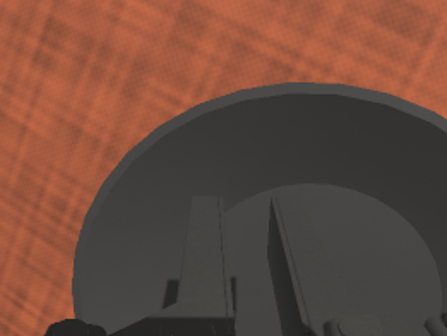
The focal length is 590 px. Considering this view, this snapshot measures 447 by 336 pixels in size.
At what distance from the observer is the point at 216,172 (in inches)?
6.99

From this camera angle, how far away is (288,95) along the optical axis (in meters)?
0.154

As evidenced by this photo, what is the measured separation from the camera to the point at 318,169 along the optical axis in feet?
0.570

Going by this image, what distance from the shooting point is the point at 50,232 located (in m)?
0.212

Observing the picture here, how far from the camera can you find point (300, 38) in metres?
0.172
